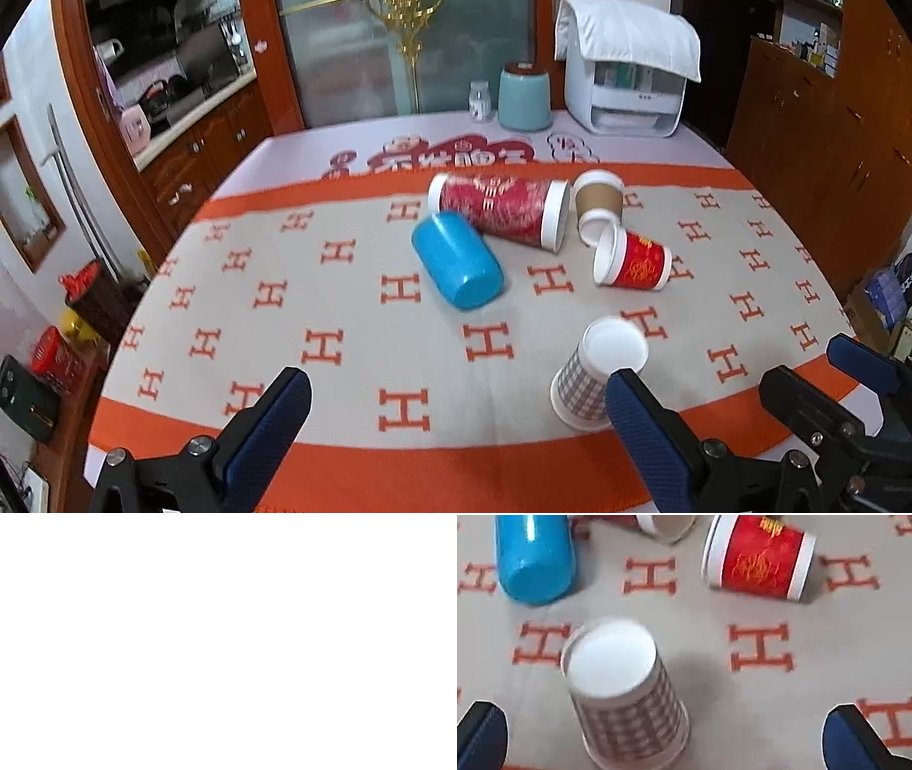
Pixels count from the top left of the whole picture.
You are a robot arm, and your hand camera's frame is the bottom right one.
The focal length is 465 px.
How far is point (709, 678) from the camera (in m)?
0.33
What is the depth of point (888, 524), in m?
0.42
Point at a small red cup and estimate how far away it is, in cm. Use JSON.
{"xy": [757, 557], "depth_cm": 33.9}
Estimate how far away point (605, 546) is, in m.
0.45
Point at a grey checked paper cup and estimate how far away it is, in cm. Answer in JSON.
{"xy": [627, 704], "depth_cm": 24.1}
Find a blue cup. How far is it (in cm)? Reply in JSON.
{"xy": [532, 547], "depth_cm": 37.7}
